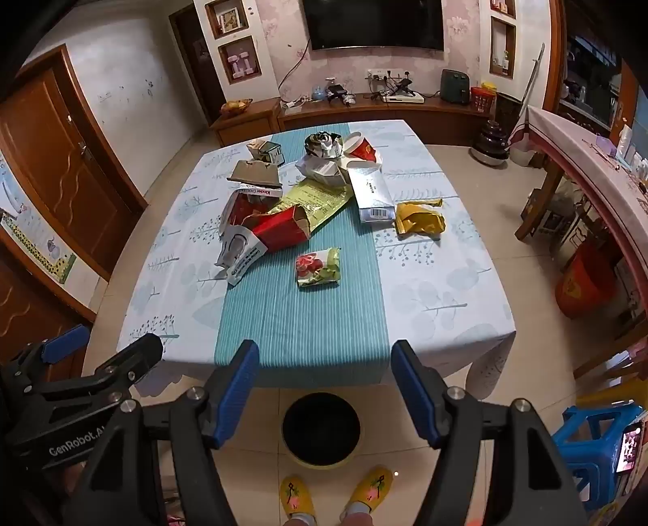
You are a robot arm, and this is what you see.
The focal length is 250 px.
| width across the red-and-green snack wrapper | 6 cm |
